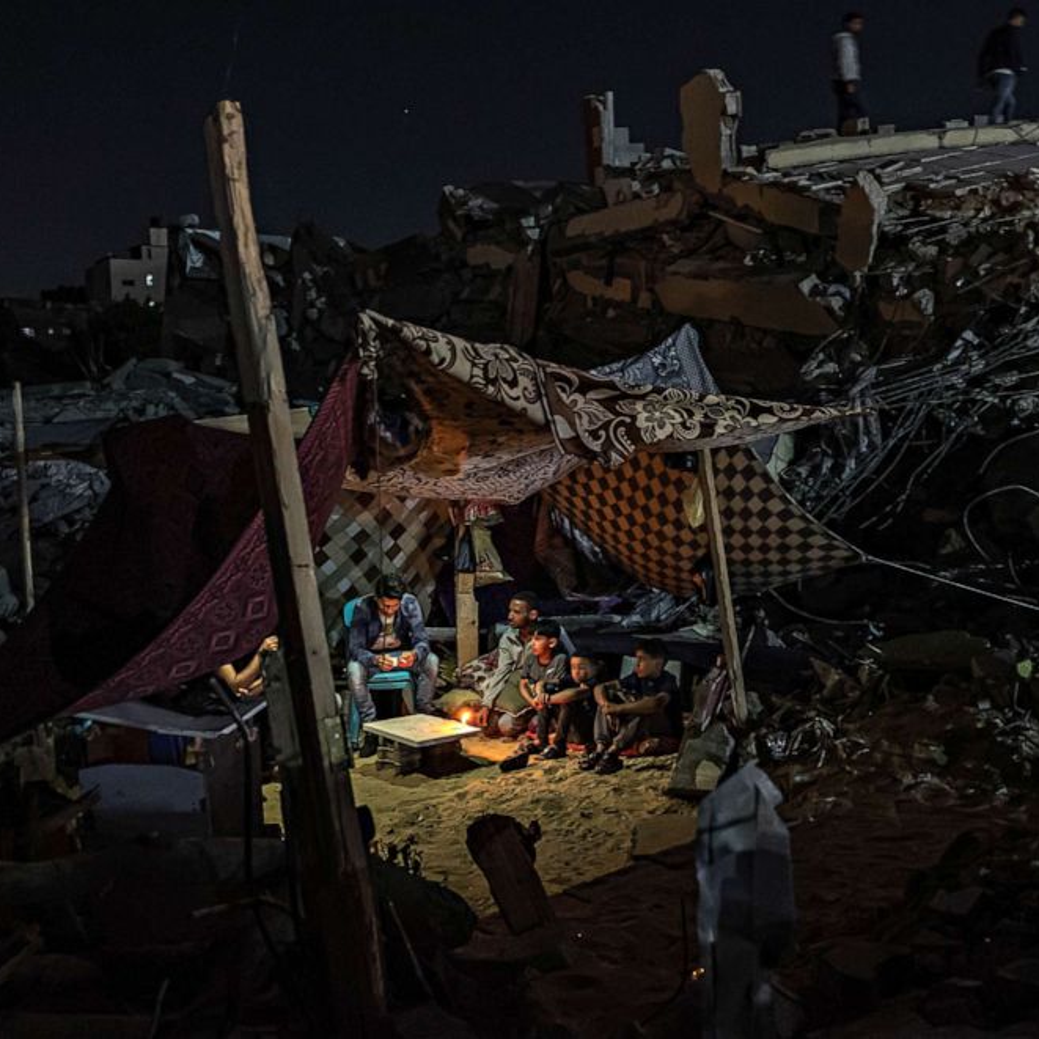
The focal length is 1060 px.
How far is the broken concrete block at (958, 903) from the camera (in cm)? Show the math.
Opposite edges: (931, 903), (984, 890)
Actual span ≈ 19.9 cm
Apparent span = √((984 − 931)² + (903 − 890)²) = 55 px
Depth = focal length × actual span ÷ apparent span = 1060 × 19.9 ÷ 55 = 383.5 cm
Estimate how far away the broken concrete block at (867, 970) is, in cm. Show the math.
Opposite edges: (817, 969), (917, 969)
Actual span ≈ 33.2 cm
Apparent span = 917 − 817 = 100 px
Depth = focal length × actual span ÷ apparent span = 1060 × 33.2 ÷ 100 = 351.9 cm
